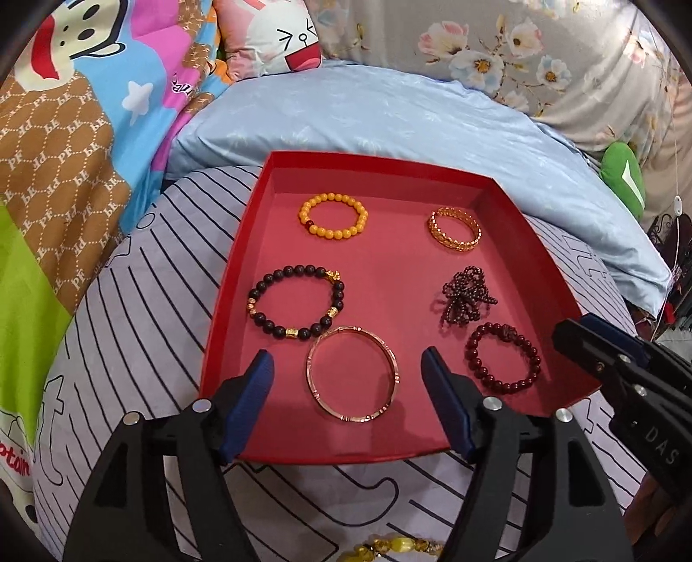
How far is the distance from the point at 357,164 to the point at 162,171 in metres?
0.28

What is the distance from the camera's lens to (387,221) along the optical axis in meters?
0.25

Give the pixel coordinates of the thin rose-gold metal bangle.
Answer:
(353, 374)

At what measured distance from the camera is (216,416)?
69mm

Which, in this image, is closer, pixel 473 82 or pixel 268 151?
pixel 268 151

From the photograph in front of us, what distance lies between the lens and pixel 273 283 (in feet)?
0.61

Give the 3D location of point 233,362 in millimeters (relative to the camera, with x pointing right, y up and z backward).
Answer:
(-64, -46, -137)

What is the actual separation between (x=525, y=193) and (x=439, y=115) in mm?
264

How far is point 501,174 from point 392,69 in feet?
2.57

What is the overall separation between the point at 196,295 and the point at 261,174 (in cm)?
10.6

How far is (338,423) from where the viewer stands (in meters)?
0.13

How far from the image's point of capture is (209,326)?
0.529 feet

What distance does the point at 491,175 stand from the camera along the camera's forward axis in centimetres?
29.6

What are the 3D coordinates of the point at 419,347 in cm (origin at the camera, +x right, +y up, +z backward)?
(4.9, -4.4, -16.9)

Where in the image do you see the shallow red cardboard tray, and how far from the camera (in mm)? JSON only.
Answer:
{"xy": [235, 276], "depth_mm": 147}

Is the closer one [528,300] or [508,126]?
[528,300]

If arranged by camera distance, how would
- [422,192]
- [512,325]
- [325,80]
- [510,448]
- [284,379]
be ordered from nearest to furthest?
[510,448] → [284,379] → [512,325] → [422,192] → [325,80]

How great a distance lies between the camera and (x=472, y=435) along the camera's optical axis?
6.2cm

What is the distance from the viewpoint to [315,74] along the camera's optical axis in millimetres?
594
